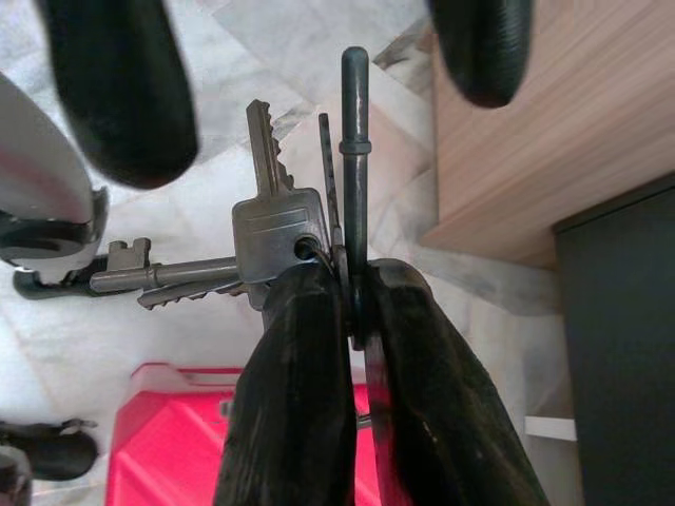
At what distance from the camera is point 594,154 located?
22.53 inches

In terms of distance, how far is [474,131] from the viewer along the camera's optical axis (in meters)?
0.788

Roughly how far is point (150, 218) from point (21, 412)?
34.2 centimetres

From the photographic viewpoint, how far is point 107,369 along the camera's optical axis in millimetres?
655

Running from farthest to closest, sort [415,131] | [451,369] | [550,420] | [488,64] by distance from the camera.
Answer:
[415,131], [550,420], [488,64], [451,369]

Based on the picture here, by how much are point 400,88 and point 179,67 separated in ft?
3.371

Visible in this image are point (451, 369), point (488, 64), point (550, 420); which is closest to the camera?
point (451, 369)

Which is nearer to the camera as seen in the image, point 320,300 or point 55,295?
point 320,300

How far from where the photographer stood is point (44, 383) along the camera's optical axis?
0.627 meters

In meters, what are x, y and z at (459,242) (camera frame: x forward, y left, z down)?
(0.893, -0.258, -0.012)

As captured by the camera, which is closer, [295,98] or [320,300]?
[320,300]

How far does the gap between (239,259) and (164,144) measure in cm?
4.0

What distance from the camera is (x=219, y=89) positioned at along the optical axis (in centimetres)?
87.5

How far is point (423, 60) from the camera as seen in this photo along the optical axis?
108.3 centimetres

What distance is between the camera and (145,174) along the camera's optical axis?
0.086m

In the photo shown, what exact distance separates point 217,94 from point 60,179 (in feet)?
1.996

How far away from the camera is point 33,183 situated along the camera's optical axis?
0.303 meters

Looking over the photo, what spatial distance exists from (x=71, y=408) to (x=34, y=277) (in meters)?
0.204

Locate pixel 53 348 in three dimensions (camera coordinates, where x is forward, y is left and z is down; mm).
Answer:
(642, 428, 151)

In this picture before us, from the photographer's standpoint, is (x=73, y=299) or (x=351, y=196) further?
(x=73, y=299)

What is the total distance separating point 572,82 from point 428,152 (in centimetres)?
44.7

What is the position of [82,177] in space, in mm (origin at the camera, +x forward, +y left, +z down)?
(354, 211, -59)

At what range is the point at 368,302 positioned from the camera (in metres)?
0.083
